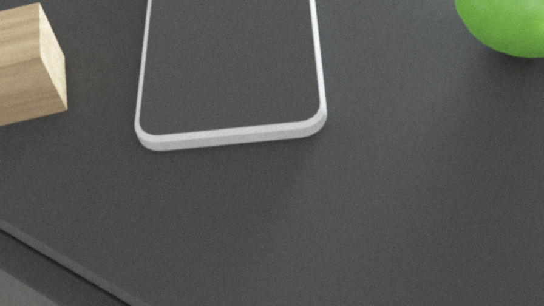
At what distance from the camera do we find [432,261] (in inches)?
9.18

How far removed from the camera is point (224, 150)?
0.271 metres

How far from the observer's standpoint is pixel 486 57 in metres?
0.286

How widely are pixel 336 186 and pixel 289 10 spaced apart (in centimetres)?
8.7

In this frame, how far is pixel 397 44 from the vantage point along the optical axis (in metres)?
0.295

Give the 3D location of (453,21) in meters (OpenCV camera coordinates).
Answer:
(0.075, -0.054, 0.300)

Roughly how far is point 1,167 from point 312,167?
0.119m

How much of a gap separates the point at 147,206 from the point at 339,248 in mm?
70

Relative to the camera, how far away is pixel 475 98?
0.273 m

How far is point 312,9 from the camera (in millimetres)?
302

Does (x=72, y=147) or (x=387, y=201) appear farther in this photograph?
(x=72, y=147)

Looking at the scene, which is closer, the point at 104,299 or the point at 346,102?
the point at 104,299

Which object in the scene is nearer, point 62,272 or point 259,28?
point 62,272

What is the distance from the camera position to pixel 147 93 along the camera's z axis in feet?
0.925

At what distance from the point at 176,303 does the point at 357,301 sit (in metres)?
0.058

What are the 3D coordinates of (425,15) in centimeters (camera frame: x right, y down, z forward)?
(6.4, -5.8, 30.4)

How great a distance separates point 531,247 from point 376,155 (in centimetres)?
6.1

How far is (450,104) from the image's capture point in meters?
0.273

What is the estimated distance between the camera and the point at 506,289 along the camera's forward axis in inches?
8.84

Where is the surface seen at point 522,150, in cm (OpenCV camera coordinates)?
(8.8, -0.1, 25.6)

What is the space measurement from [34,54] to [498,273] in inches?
7.11
